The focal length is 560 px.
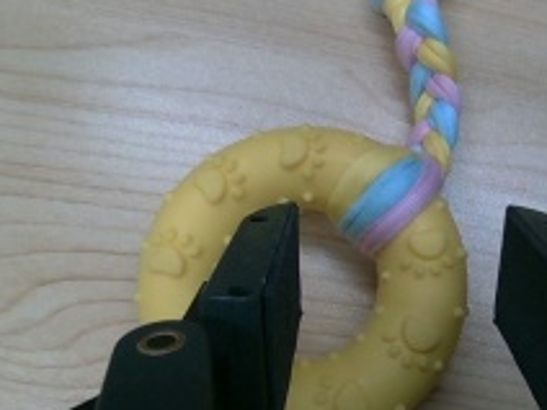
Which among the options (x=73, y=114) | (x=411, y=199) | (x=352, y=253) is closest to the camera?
(x=411, y=199)

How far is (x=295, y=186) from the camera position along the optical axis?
118 mm

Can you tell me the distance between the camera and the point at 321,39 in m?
0.151

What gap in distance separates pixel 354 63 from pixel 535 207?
0.195ft

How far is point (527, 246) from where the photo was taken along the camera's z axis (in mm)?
84

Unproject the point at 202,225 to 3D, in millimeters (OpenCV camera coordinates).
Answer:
(-14, 4, 117)

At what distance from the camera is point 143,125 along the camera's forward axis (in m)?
0.150

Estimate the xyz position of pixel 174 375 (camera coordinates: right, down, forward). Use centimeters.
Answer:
(-1.1, 1.9, 6.4)

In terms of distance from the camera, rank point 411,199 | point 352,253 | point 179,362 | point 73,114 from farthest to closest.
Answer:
1. point 73,114
2. point 352,253
3. point 411,199
4. point 179,362

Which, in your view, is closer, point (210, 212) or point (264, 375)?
point (264, 375)

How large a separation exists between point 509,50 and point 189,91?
0.085 meters

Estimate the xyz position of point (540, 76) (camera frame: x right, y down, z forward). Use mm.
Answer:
(70, -34, 140)

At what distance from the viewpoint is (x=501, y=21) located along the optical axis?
0.146 m

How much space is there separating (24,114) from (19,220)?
0.028 meters

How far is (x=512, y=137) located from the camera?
0.136 meters

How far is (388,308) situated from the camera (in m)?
0.109

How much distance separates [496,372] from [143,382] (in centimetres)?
8.8

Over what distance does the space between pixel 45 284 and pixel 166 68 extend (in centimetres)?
6.2

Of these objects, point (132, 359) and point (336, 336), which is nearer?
point (132, 359)

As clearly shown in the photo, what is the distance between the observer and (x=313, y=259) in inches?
5.25

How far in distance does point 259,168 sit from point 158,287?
31 millimetres

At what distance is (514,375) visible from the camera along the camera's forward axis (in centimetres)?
11.9

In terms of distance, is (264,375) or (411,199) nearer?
(264,375)
